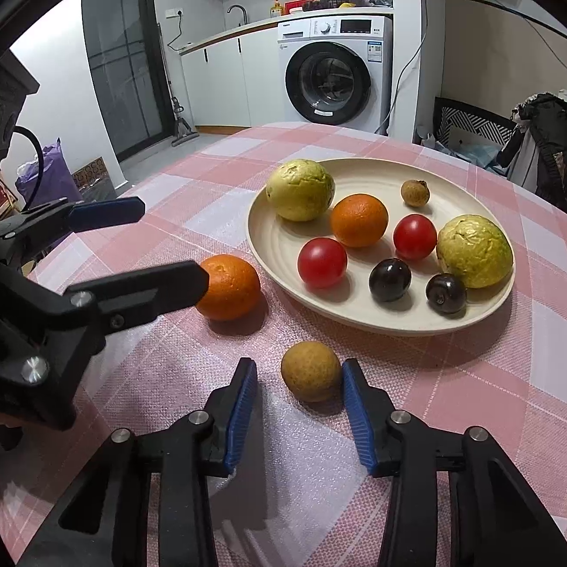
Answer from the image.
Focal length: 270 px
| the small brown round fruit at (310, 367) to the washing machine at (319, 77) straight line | 1.593 m |
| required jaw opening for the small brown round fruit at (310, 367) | 0.026 m |
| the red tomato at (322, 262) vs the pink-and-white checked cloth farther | The red tomato |
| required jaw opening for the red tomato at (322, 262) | 0.028 m |
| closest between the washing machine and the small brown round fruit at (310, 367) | The small brown round fruit |
